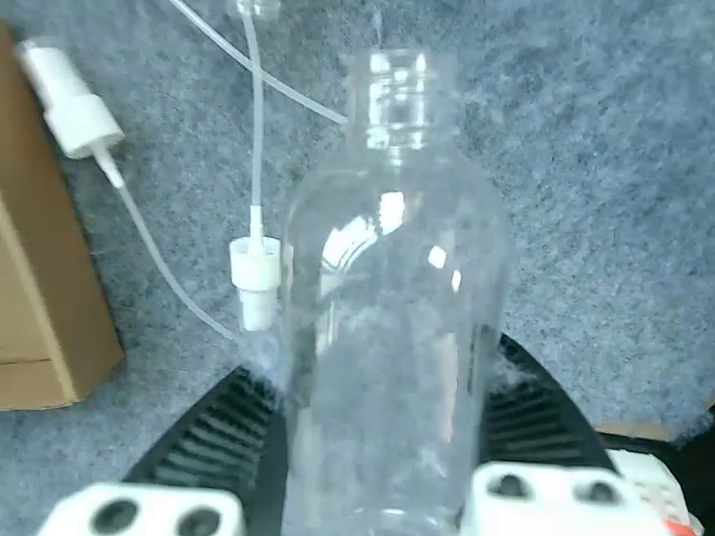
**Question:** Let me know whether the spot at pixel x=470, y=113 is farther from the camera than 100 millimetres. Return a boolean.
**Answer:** true

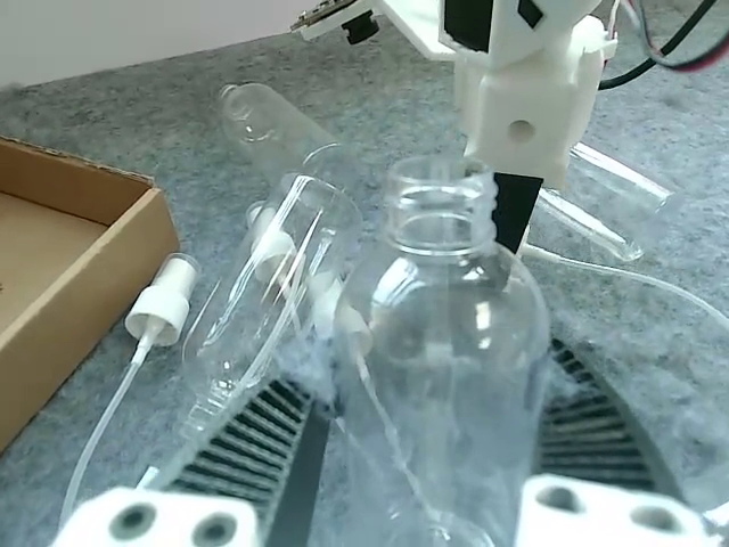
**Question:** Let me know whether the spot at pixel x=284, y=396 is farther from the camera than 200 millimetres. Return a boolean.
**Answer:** false

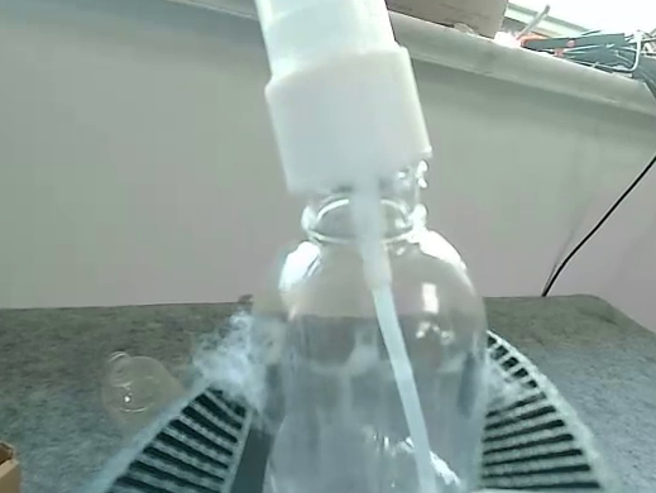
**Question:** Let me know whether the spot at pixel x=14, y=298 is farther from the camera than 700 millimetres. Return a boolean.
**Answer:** false

